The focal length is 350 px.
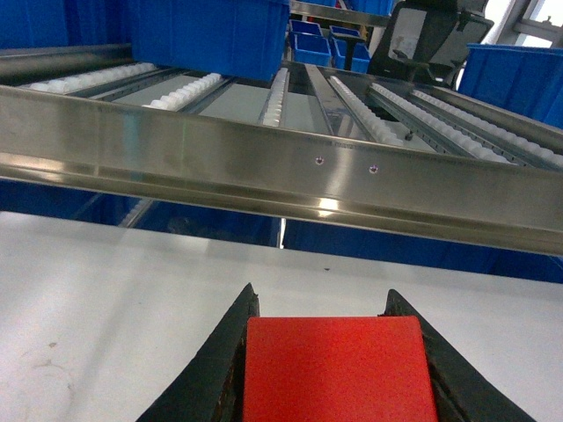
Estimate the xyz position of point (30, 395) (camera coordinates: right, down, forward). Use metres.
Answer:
(-0.214, 0.146, 0.290)

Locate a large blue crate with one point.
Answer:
(212, 36)

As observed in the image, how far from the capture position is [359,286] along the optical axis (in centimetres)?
44.6

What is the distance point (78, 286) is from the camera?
15.06 inches

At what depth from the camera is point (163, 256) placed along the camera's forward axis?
0.435 m

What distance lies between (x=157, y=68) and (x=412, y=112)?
0.588 m

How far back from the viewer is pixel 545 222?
0.400 m

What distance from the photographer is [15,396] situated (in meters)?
0.288

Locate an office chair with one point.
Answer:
(422,40)

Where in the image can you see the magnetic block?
(339, 370)

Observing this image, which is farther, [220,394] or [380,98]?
[380,98]

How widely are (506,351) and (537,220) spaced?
155 millimetres

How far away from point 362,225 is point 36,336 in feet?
1.139

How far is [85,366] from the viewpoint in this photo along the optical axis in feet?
1.035

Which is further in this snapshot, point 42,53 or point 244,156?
point 42,53

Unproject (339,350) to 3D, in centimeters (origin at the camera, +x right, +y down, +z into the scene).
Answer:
(1.0, 2.5, 6.7)

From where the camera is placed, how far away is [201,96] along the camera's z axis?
61.6 cm

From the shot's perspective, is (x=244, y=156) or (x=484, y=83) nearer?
(x=244, y=156)

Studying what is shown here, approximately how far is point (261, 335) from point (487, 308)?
1.552 ft

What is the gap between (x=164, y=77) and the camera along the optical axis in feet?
2.539
